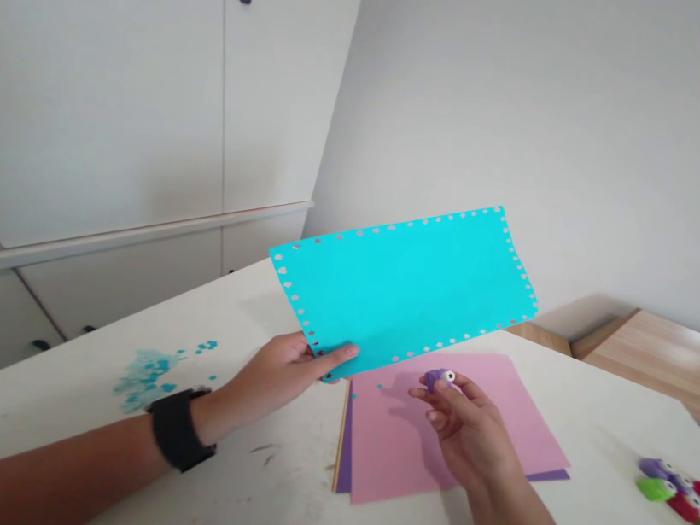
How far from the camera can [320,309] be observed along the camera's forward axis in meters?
0.29

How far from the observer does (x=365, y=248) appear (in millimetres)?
296

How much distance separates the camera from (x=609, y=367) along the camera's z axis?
775 millimetres

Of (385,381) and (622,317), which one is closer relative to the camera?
(385,381)

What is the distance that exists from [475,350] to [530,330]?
75.9 centimetres

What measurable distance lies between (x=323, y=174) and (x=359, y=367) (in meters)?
0.91

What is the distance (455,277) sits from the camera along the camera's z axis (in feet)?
1.02

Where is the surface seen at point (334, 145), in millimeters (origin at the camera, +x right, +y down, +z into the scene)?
(-39, -500, 936)

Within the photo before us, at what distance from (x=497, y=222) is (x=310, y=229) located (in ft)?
3.08

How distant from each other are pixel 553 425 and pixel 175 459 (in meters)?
0.48

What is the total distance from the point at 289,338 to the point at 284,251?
0.12m

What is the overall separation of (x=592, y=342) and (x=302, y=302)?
3.859 feet

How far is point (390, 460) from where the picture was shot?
27.9cm

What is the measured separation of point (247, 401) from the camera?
0.831ft

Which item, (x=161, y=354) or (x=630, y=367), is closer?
(x=161, y=354)

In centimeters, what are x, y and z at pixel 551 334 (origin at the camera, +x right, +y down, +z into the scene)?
(88.9, 42.8, 98.9)

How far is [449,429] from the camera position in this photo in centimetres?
26.9

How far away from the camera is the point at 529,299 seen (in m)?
0.32

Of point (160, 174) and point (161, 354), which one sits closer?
point (161, 354)

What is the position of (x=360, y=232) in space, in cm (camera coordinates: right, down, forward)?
(1.3, -4.2, 29.2)

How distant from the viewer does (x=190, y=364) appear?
1.200 feet

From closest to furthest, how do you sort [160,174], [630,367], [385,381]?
[385,381]
[160,174]
[630,367]

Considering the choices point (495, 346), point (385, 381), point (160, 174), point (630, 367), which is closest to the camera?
point (385, 381)
